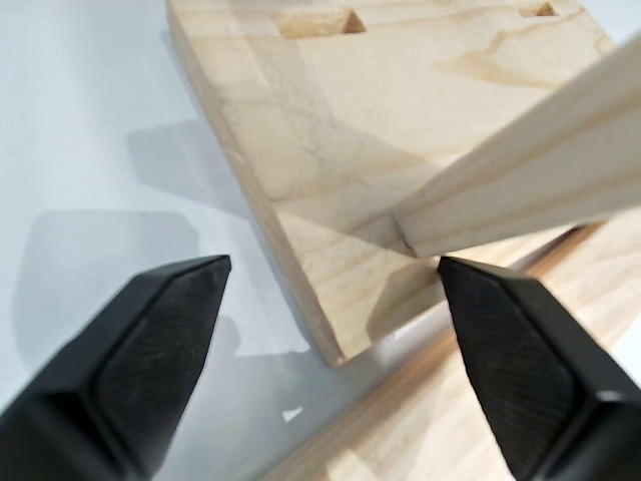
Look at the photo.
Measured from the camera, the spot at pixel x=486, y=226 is 2.8 in away.
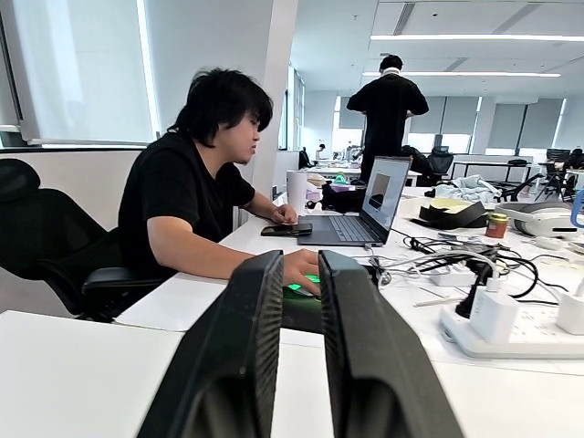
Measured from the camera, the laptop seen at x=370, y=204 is 37.6 in away.
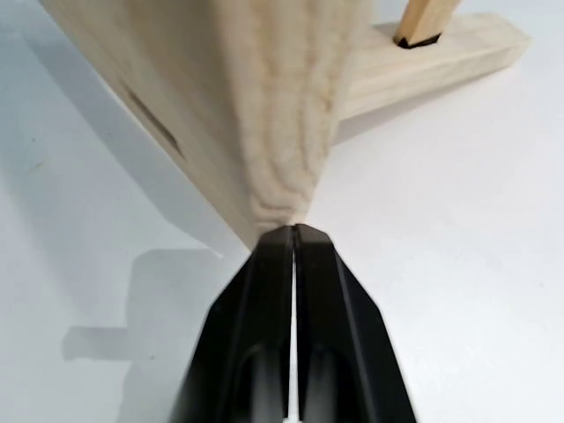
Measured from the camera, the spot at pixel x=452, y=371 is 5.1 in away.
